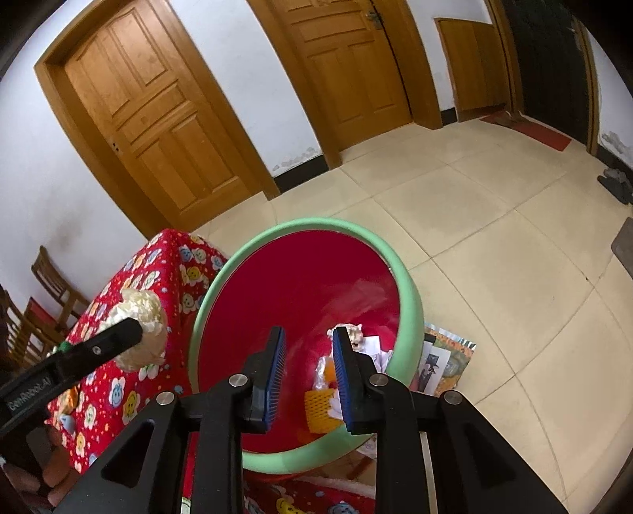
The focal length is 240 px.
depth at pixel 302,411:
13 inches
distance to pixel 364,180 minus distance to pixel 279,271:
38 inches
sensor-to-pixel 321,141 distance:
54 inches
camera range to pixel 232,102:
42 inches
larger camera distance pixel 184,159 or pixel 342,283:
pixel 184,159
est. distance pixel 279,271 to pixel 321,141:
52 inches
